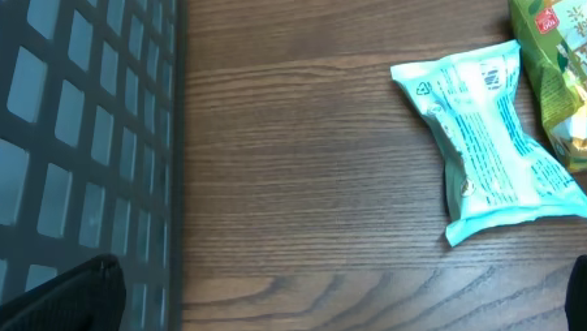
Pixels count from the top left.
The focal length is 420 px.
What's the left-right separation from the fingertips to the teal packet near <510, 187>? Give it in cm. Roughly is fine. Answer: Right by 10 cm.
How far should I advance the hand so its fingertips are level with the teal packet near <510, 187>? Give it in cm. Roughly is fine. Answer: 13 cm.
